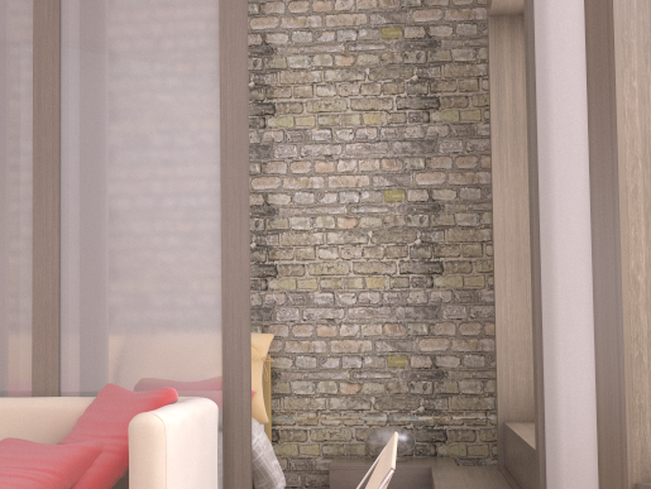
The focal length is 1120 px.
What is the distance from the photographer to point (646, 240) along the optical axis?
3716 millimetres

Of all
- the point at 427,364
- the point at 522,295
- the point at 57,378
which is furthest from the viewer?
the point at 427,364

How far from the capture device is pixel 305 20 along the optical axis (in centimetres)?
695

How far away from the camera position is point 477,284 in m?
6.74

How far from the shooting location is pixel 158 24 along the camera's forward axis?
13.4 ft

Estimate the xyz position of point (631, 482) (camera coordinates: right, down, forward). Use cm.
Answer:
(96, 75, 359)

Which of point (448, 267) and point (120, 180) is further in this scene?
point (448, 267)

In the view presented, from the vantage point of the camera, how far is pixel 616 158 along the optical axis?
12.0ft

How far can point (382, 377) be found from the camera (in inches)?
265

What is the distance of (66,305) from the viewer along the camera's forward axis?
403 cm

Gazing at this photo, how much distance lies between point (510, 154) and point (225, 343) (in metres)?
2.89

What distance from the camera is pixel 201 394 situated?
3.97 metres

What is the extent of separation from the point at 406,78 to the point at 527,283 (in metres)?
1.50

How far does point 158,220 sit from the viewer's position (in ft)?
13.2

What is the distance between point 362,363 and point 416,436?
54 cm

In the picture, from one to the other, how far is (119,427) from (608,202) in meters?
1.72

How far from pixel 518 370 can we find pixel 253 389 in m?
1.51

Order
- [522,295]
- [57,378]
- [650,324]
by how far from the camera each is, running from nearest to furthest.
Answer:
[650,324] < [57,378] < [522,295]

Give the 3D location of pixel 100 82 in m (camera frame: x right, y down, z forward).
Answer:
(-0.83, -0.59, 4.09)

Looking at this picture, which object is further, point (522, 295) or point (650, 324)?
point (522, 295)

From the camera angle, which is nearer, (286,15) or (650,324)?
(650,324)

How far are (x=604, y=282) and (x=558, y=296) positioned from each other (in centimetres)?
24

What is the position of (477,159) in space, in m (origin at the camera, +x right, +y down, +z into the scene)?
(0.91, -0.51, 6.80)
